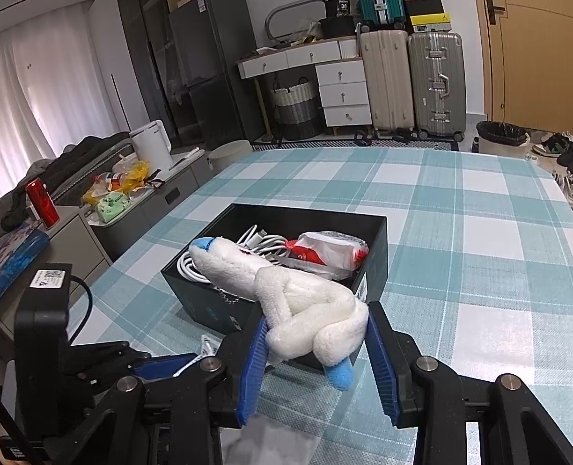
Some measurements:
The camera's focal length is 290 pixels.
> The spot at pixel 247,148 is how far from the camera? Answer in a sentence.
The distance from the camera to the spot at pixel 247,148 is 1777 mm.
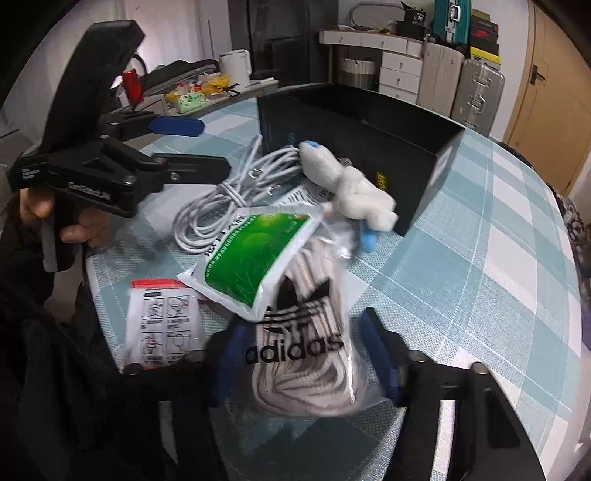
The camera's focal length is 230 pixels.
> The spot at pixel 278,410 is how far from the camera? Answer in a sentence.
The distance from the camera to the spot at pixel 278,410 is 78 mm.
